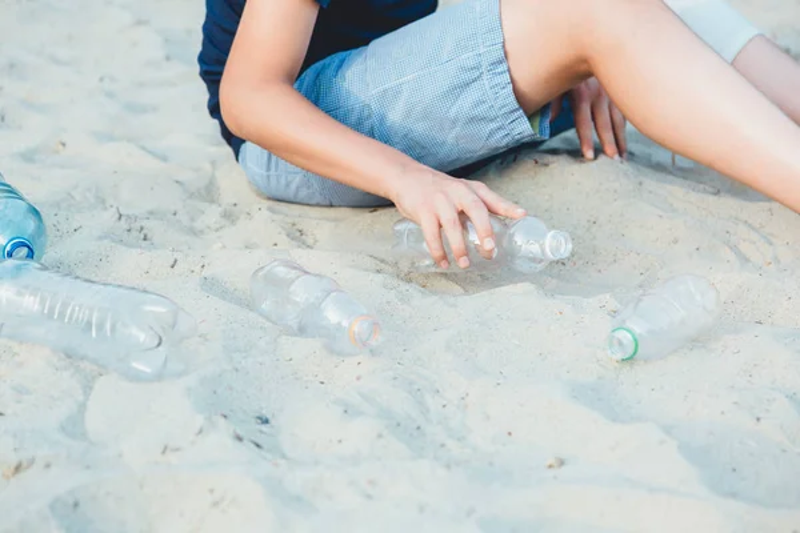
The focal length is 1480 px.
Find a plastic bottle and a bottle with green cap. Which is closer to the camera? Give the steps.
Plastic bottle: at (508, 248), depth ≈ 185.4 cm
Bottle with green cap: at (664, 319), depth ≈ 164.0 cm
Depths: 164.0 < 185.4
Answer: bottle with green cap
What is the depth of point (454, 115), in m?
1.903
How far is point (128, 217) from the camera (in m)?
2.003
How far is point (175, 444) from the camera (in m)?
1.464
